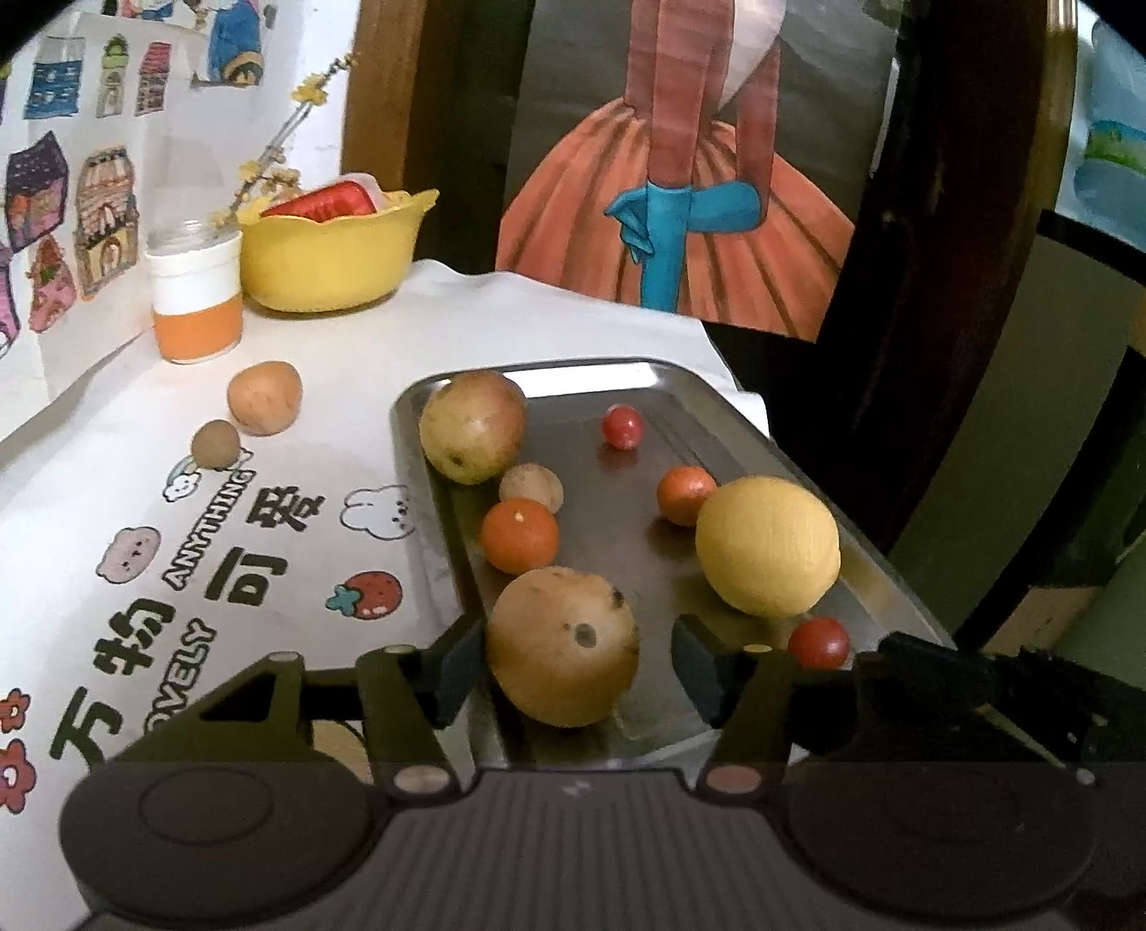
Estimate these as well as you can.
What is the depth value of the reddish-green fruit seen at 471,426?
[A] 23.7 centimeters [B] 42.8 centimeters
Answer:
A
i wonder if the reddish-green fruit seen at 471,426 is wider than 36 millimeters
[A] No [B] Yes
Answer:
B
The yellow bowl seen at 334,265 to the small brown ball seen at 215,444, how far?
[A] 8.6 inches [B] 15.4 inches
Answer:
A
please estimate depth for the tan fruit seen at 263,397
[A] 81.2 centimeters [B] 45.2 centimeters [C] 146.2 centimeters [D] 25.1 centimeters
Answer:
D
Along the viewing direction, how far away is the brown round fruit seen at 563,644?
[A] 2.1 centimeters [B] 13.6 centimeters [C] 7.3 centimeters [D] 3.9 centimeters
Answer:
B
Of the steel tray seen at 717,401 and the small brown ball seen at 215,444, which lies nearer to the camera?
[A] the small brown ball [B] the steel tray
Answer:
A
